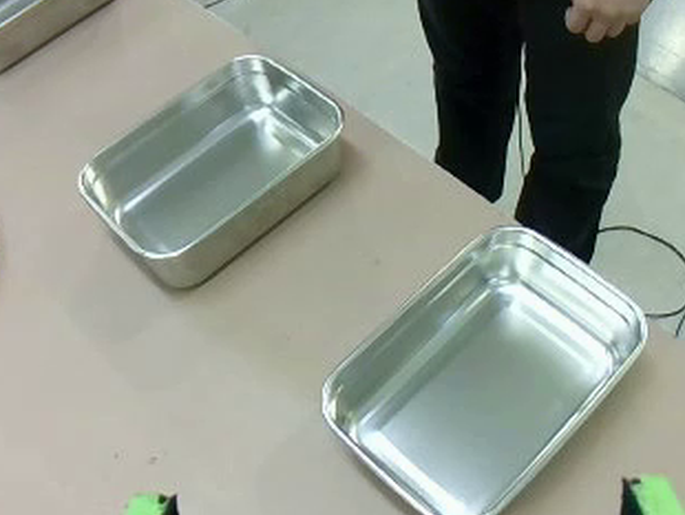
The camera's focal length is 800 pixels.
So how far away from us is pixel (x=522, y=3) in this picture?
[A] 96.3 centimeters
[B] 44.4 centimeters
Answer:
[A] 96.3 centimeters
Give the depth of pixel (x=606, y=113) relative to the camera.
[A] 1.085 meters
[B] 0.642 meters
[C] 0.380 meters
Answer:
[A] 1.085 meters
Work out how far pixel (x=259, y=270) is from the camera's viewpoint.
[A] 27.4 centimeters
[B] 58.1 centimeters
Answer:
[B] 58.1 centimeters
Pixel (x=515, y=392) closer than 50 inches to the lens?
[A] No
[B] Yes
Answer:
[B] Yes
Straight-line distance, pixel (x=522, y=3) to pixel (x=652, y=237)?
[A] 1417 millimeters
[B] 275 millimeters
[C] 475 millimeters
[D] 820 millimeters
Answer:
[D] 820 millimeters
